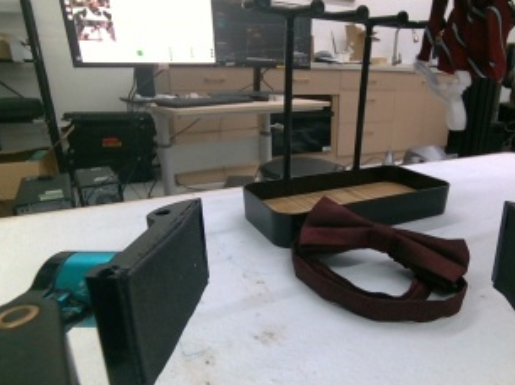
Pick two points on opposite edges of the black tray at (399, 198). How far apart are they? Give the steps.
True size ≈ 19.8 cm
Edge pixels: (247, 218), (446, 191)
Apparent size = sqrt((446 - 247)^2 + (218 - 191)^2) = 201 px
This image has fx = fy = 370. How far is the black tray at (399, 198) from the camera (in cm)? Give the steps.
Distance = focal length * true size / apparent size = 370 * 19.8 / 201 = 36.4 cm
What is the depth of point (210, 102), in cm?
148.8
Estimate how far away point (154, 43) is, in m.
1.516
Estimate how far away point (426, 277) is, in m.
0.242
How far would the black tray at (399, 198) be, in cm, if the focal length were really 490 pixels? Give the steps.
Distance = focal length * true size / apparent size = 490 * 19.8 / 201 = 48.3 cm
